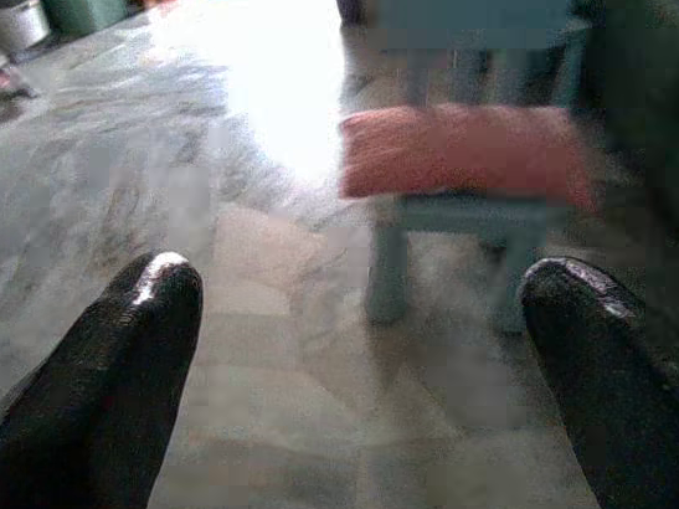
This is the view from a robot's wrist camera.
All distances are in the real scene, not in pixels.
Operator: The spot at pixel (572, 157) to the spot at pixel (482, 194), how far?
Robot: roughly 17.5 cm
Operator: Need depth of the spot at pixel (507, 226) from the camera.
Robot: roughly 91.5 cm
Operator: Which is nearer to the camera, would you say: the spot at pixel (482, 194) or the spot at pixel (678, 385)?
Robot: the spot at pixel (678, 385)
Operator: Depth reading at the spot at pixel (654, 474)?
Robot: roughly 6.8 cm
Operator: Give me the depth of the spot at pixel (572, 157).
Robot: roughly 91.3 cm
Operator: Less than 40 cm from the camera: is that where the spot at pixel (468, 25) is? (yes/no)
Robot: no
Operator: Say the depth of the spot at pixel (349, 415).
Robot: roughly 96.3 cm
